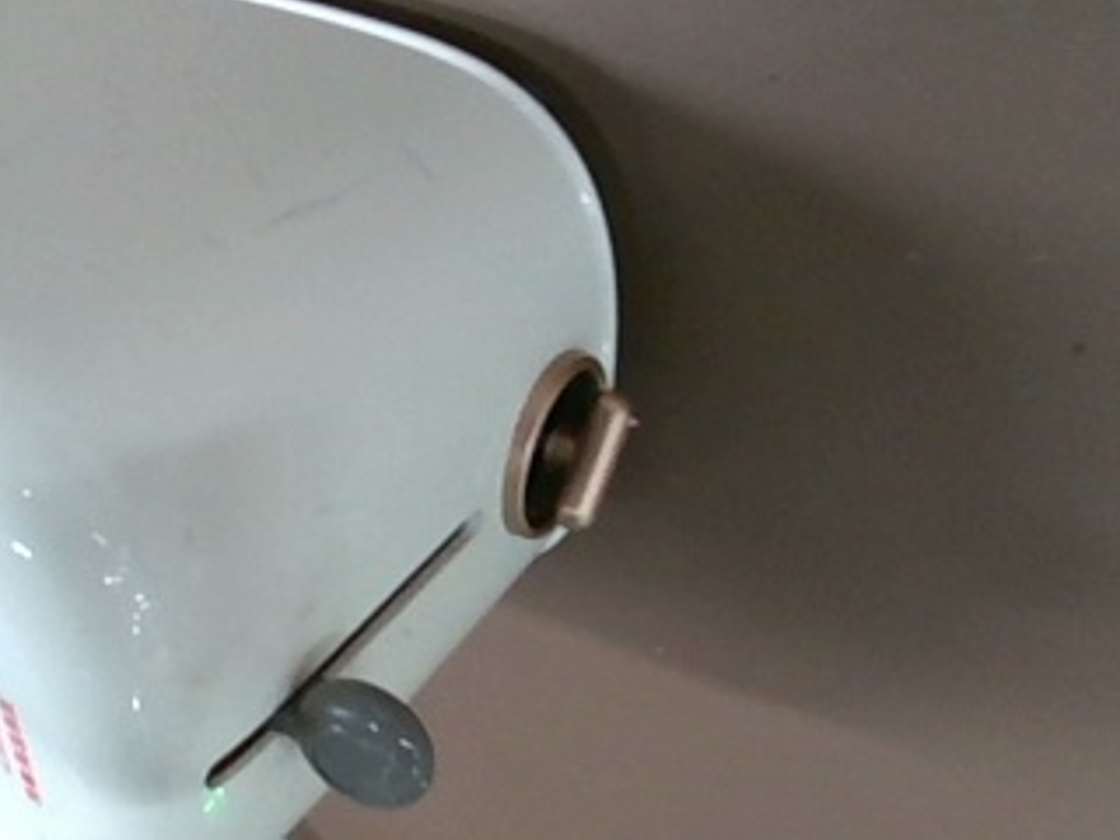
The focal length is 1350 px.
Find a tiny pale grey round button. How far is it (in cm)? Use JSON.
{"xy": [369, 743], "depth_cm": 20.8}
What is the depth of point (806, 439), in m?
0.291
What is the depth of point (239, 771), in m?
0.215
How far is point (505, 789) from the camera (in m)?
0.420
